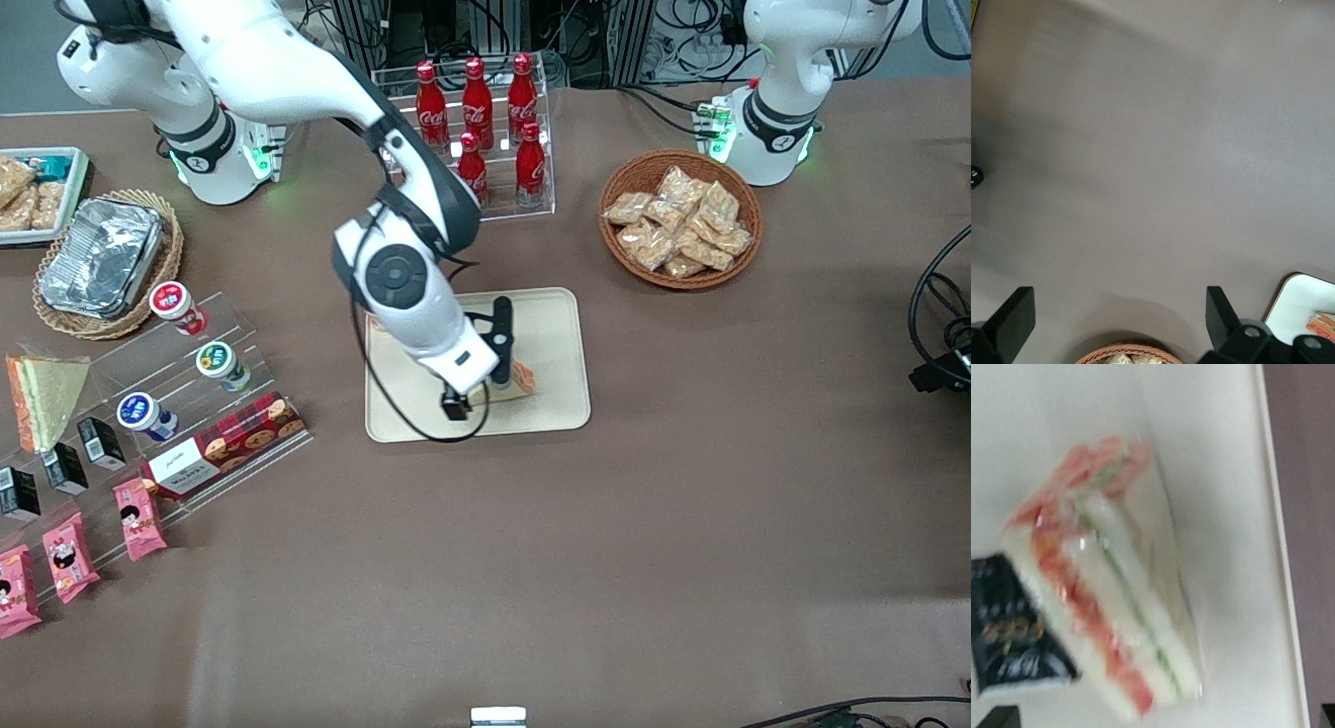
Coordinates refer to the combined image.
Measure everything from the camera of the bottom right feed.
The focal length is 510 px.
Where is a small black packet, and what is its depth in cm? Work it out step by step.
Pixel: (1011, 620)
Edges: (1003, 554), (1028, 684)
Apparent size = sqrt((1028 - 1003)^2 + (684 - 554)^2) = 132 px
True size ≈ 6.8 cm
Distance = focal length * true size / apparent size = 510 * 6.8 / 132 = 26.3 cm
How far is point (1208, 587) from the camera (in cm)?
28.3
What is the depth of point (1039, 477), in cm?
28.7
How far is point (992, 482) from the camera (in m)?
0.288
